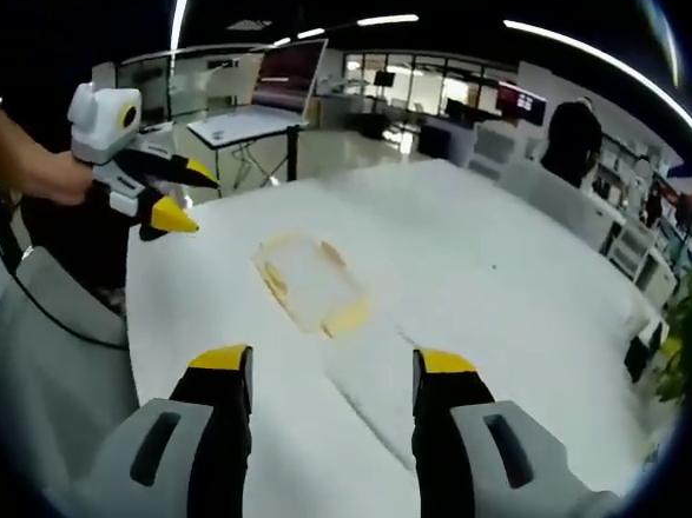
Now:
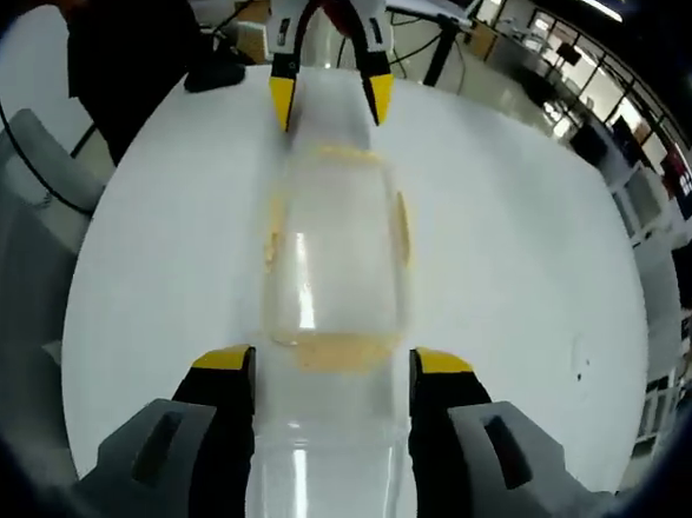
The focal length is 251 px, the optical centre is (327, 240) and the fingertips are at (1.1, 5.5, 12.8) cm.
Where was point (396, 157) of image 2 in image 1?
[306, 229]
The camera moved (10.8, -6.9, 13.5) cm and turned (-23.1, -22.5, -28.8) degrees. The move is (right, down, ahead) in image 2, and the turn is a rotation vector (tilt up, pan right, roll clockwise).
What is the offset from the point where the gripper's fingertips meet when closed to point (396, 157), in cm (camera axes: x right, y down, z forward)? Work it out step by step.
Same point in image 1: (306, 229)
Lens distortion: too large to triangulate
Depth by eye ≈ 25.8 cm
Right of the camera ≈ 7.6 cm
Down from the camera ≈ -9.2 cm
From the fingertips = (right, down, depth) − fingertips = (7.6, -9.2, 25.8) − (1.1, 5.5, 12.8) = (6.5, -14.7, 13.0) cm
Would closing now pinch that exact spot? no
